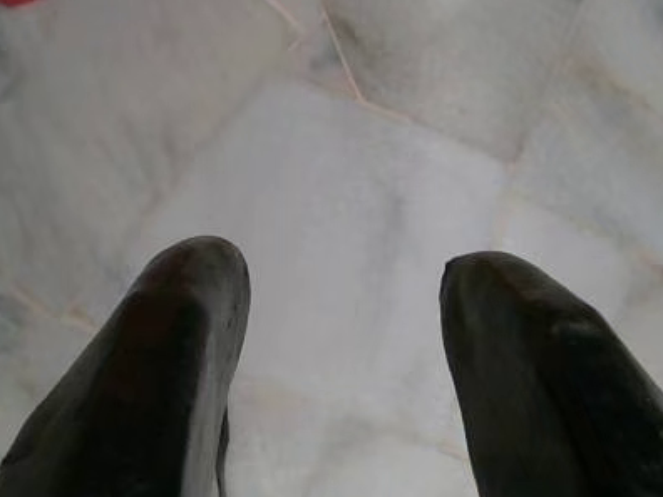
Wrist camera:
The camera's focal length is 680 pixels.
Identify whichever of point (536,394) and point (15,188) lies farther from the camera.
Answer:
point (15,188)
Identify whichever of point (113,196) and point (499,293) lies farther from the camera.
Answer:
point (113,196)
depth from camera for point (228,153)
(in centimeters) Number only.
Answer:
64.5
Estimate the true distance between point (499,293) and point (15,188). (in centimeters) Number only.
Answer:
61.9
What's the z-distance of point (79,97) from the camera, in centimeters? Number only.
Answer:
62.4
Point (536,394) and point (228,153): distance, in centimeters? Number only.
Answer:
59.8
How far back from the lens is point (524,210), in centimeters? Number only.
Answer:
69.4
Tell me the distance between point (113,196) and point (524,210). (in centimeters) Number only.
Answer:
40.9
